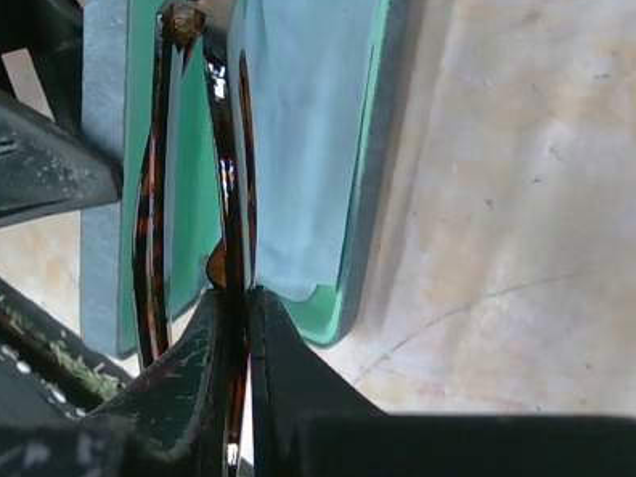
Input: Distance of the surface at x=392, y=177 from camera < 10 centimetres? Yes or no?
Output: no
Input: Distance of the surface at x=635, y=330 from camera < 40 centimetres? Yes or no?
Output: yes
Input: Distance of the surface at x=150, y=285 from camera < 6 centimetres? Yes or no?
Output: no
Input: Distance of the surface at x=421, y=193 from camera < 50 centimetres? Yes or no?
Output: yes
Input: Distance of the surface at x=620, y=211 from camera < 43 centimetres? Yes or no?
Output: yes
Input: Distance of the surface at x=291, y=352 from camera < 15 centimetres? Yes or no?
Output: yes
